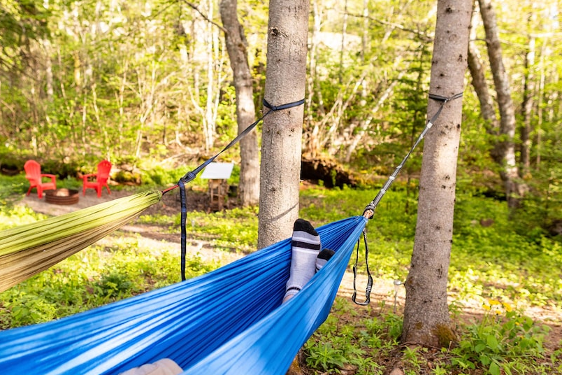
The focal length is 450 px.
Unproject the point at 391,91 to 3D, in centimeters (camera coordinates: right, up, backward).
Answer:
(220, 195, -912)

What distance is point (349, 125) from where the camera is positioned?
9540 mm

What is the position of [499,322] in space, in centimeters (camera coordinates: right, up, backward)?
(130, -80, -282)

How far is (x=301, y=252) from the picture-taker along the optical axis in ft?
6.31

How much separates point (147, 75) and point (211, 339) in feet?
27.1

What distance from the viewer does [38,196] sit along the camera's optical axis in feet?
21.3

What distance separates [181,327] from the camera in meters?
1.47

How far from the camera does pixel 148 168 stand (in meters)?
8.46

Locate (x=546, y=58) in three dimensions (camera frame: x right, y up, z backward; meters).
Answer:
(3.90, 1.92, -6.81)

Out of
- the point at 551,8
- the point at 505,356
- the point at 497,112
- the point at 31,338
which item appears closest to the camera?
the point at 31,338

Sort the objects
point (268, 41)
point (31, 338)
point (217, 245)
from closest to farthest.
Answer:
point (31, 338), point (268, 41), point (217, 245)

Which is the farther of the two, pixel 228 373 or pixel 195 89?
pixel 195 89

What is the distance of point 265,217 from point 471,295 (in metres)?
2.10

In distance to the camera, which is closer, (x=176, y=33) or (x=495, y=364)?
(x=495, y=364)

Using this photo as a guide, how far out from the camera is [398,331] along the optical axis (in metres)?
2.58

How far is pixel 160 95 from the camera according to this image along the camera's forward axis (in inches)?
367

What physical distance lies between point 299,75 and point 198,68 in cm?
806

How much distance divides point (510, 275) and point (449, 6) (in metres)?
2.69

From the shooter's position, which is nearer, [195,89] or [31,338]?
[31,338]

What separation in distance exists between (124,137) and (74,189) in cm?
211

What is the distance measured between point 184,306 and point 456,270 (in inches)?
129

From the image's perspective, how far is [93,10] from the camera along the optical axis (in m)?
8.57

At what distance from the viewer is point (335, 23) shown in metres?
14.5
